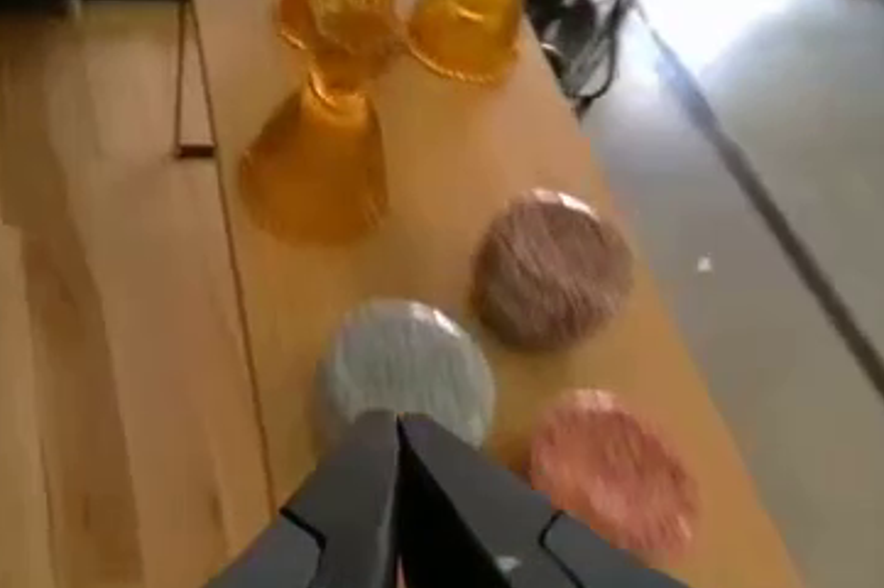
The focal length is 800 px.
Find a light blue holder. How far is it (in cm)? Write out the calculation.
Position in the image: (407, 376)
Endpoints: (321, 367), (493, 376)
Size in pixels = √((493 - 321)² + (376 - 367)²) = 172 px
True size ≈ 5.9 cm
Distance = focal length · true size / size in pixels = 800 · 5.9 / 172 = 27.4 cm
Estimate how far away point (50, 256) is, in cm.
48.4
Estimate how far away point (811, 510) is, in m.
1.527
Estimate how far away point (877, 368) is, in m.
1.754
